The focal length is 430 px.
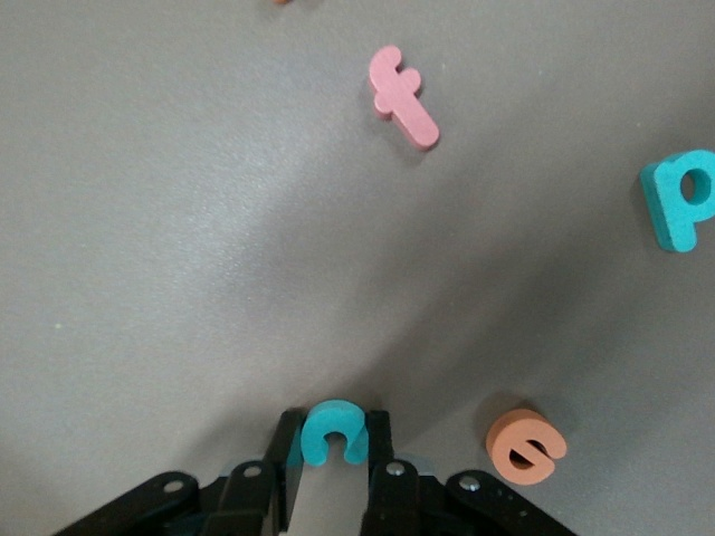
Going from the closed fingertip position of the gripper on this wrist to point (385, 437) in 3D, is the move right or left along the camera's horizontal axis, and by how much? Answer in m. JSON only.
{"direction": "right", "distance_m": 0.018}

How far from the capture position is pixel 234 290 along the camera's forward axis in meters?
0.150

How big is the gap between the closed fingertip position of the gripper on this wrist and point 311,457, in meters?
0.015

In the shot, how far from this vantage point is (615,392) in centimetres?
15.8

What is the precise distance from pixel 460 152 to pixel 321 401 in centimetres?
10.0

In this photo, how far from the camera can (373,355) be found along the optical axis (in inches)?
6.06

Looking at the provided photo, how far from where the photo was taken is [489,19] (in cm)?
14.2

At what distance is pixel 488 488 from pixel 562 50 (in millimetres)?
138

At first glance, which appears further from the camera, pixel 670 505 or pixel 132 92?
pixel 670 505

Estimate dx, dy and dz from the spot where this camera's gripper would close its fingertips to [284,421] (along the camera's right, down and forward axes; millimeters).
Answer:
(-16, -10, -14)

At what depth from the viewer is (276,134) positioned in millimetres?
145

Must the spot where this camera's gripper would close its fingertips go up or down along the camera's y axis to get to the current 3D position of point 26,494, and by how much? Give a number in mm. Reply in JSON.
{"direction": "down", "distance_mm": 18}

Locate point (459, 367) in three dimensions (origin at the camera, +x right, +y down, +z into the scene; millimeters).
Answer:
(35, 34, 155)

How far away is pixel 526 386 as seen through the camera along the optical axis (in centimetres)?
15.7

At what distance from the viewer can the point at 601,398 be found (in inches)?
6.21

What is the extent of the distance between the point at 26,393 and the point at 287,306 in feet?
0.323

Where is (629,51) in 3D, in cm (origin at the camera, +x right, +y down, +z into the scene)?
(9.0, -7.4, 14.4)

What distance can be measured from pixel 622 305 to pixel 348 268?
99mm

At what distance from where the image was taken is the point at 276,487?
120 millimetres

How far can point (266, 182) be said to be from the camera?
0.146m

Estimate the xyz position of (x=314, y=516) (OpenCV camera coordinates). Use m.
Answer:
(-0.017, 0.091, 0.160)

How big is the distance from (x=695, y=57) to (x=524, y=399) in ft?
0.428

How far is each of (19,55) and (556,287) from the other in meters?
0.196
